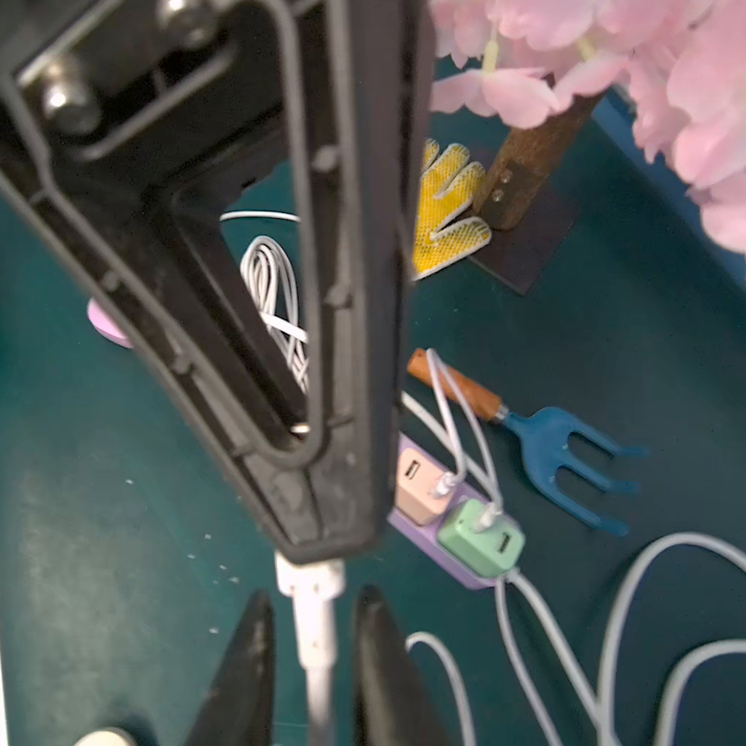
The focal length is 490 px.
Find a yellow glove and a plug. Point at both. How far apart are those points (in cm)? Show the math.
Yellow glove: pixel (446, 235), depth ~ 50.1 cm
Plug: pixel (422, 472), depth ~ 33.0 cm
Offset across the image ~ 19.4 cm
Depth offset = 50.1 - 33.0 = 17.1 cm
Straight-line distance = sqrt(offset across the image**2 + depth offset**2) = sqrt(19.4**2 + 17.1**2) = 25.9 cm
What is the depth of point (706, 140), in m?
0.130
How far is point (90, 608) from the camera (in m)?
0.343
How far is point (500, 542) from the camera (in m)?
0.309
